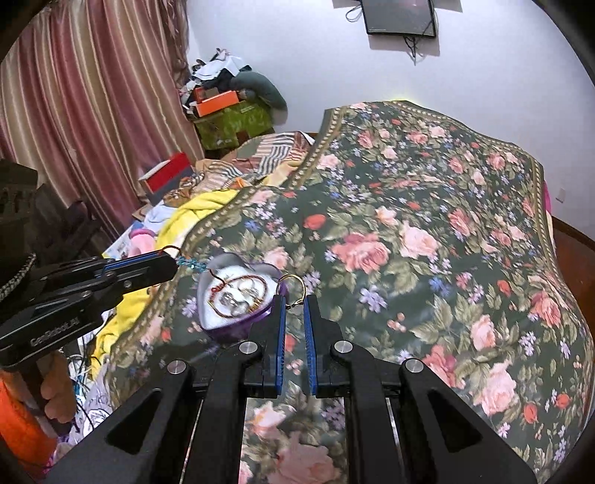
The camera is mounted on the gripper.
**Judge whether point (419, 91) lies more than 2.1 m away from the camera.**
No.

**Judge whether point (230, 363) lies more than 0.04 m away from the camera.**
Yes.

**Judge whether point (293, 53) lies more than 3 m away from the camera.**
No.

**Judge whether point (487, 236) lies more than 0.19 m away from the camera.**
Yes.

**Judge whether point (274, 154) lies more than 2 m away from the camera.**
No.

**Judge whether point (397, 334) lies more than 0.4 m away from the camera.**
No.

